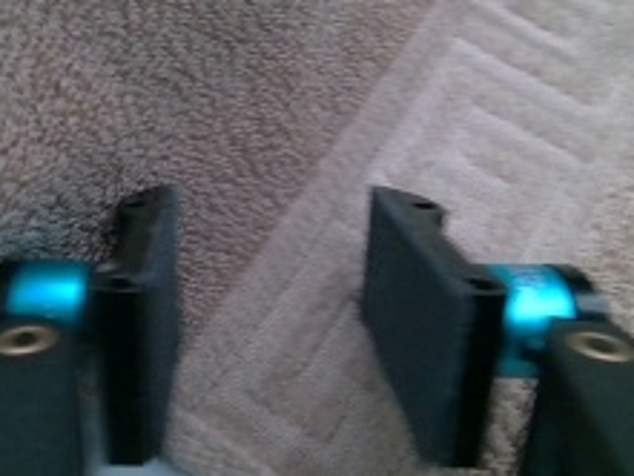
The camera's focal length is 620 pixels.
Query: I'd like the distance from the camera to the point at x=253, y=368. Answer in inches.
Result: ~4.6 in.
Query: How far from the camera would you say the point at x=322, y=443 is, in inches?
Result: ~4.8 in.
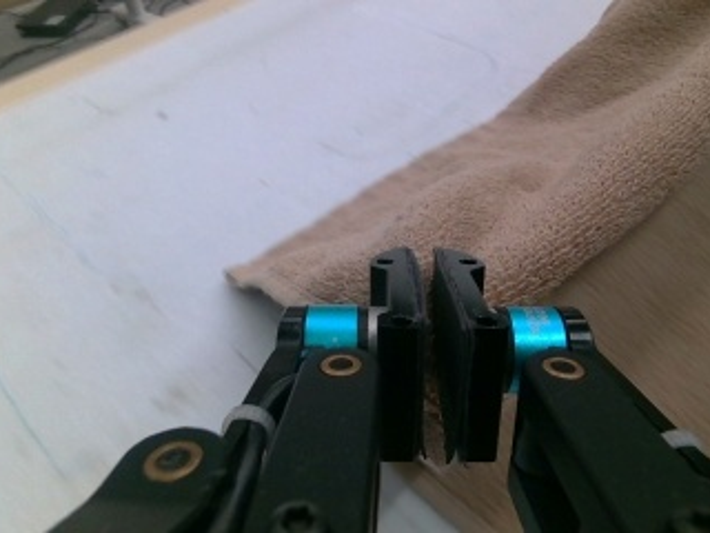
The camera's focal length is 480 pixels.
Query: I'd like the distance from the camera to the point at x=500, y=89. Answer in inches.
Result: ~11.8 in.
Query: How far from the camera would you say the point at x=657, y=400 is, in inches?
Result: ~6.5 in.
